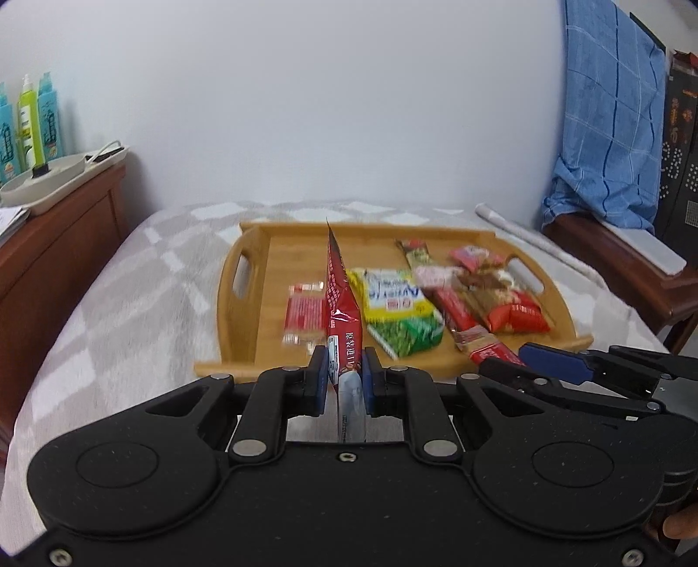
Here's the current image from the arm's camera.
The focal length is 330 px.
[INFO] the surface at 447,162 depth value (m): 0.644
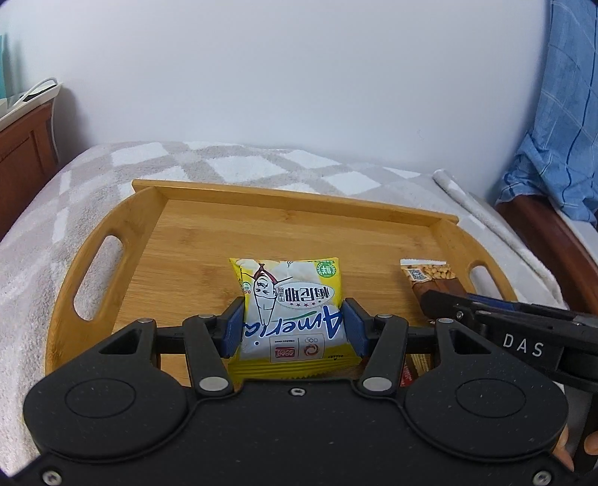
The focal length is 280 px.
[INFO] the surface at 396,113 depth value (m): 0.448
